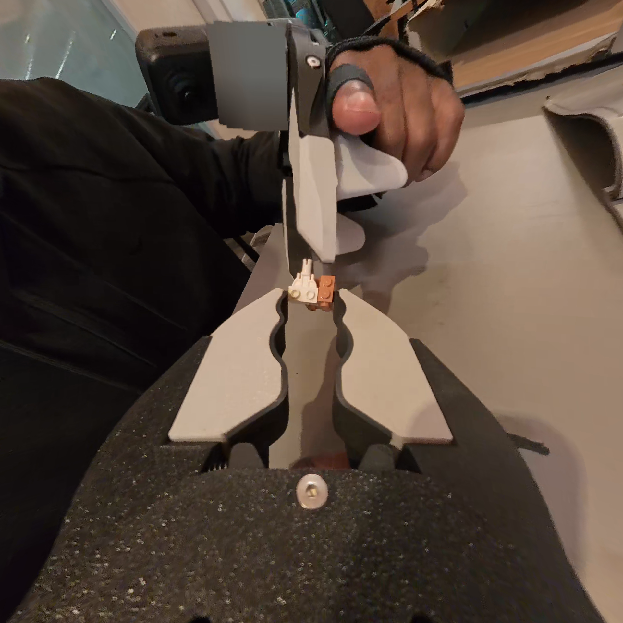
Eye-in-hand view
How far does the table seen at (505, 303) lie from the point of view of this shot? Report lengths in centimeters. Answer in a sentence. Along the camera's viewing axis, the table seen at (505, 303) is 15.4 centimeters out.
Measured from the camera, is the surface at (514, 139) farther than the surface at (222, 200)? No
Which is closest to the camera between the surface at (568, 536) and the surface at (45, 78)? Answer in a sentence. Comparing the surface at (568, 536) and the surface at (45, 78), the smaller distance from the camera belongs to the surface at (568, 536).
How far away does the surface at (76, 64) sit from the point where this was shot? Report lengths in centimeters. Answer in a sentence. The z-distance from the camera to the surface at (76, 64) is 198.1 centimeters.
